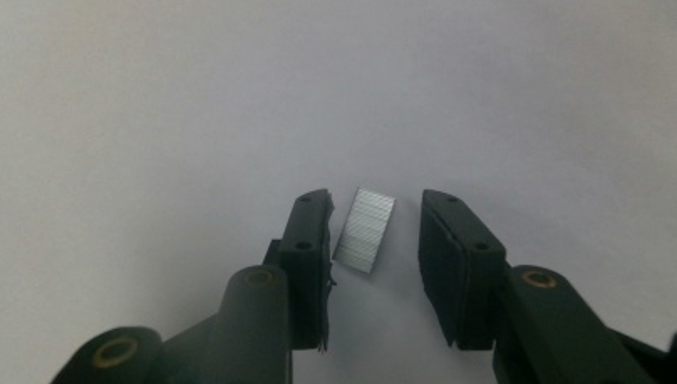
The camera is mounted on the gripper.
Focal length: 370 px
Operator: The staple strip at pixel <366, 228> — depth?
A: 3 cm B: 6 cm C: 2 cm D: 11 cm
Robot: D
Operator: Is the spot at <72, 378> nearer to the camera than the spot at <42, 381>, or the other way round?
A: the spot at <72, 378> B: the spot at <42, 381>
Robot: A
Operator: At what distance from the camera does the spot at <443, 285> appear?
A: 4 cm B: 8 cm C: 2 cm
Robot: B
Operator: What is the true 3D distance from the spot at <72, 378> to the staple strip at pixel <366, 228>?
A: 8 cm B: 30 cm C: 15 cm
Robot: A
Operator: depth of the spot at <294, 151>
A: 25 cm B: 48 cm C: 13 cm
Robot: C
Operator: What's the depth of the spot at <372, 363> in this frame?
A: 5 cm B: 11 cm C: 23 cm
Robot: B
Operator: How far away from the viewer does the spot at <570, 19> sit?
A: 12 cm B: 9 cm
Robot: A
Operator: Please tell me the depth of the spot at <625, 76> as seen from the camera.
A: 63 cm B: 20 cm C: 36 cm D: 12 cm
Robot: D
